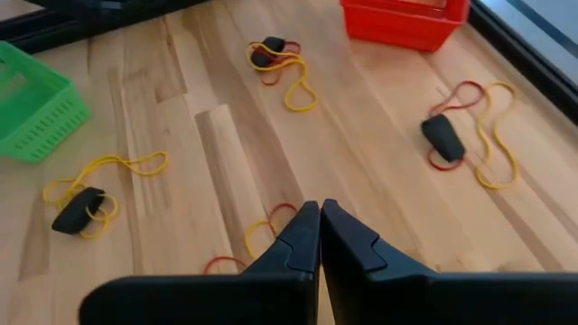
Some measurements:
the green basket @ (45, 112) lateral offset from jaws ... left by 11.5 in
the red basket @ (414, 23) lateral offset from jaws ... right by 5.4 in
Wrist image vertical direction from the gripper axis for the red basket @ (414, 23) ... up
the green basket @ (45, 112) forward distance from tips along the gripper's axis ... 9.1 in
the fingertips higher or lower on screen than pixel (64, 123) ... lower
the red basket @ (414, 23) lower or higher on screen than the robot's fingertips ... higher
